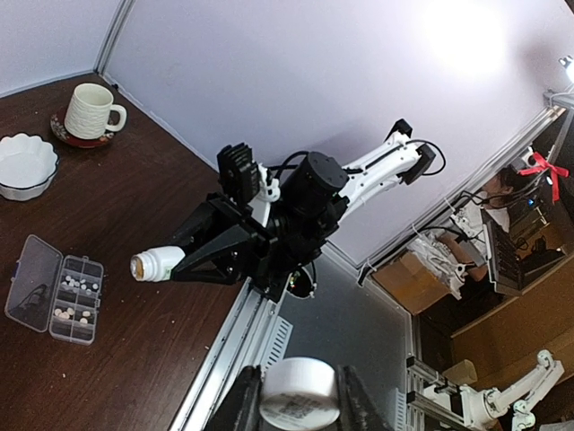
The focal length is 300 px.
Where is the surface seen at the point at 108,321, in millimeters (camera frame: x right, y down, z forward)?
(-272, 141, 364)

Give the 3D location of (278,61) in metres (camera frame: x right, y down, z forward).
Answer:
(-0.041, -0.384, 0.644)

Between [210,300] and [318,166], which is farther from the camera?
[210,300]

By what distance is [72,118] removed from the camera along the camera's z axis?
0.472 meters

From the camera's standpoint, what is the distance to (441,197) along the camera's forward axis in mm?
716

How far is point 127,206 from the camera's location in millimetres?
508

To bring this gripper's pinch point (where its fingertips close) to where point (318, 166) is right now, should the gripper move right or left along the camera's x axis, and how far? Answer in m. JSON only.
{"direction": "right", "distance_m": 0.025}

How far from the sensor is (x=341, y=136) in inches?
27.70

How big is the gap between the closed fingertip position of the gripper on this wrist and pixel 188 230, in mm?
223

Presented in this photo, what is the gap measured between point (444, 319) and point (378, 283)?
8.098 ft

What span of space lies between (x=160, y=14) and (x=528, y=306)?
317.7 centimetres

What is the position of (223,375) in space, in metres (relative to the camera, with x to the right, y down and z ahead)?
(-0.114, 0.239, 0.428)

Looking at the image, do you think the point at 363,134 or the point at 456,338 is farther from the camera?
the point at 456,338

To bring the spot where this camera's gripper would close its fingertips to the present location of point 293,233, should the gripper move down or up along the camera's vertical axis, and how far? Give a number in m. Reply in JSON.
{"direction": "up", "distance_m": 0.042}

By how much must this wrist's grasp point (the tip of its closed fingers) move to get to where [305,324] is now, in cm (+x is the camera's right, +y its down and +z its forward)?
(1.9, 15.7, 51.8)

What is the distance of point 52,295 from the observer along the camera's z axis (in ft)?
1.048

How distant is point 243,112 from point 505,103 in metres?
0.650

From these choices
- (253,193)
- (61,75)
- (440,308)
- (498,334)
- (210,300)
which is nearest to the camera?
(253,193)

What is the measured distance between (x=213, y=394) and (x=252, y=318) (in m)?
0.173

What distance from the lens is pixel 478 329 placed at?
2.453 meters

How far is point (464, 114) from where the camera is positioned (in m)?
0.599

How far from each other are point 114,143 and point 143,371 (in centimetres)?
48.6

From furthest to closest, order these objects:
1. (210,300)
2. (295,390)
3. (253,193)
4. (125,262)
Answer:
1. (210,300)
2. (125,262)
3. (253,193)
4. (295,390)

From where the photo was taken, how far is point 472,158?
2.113 ft

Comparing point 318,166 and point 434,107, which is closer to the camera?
point 318,166

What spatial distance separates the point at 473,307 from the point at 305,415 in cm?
383.0

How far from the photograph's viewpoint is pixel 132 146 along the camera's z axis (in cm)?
60.9
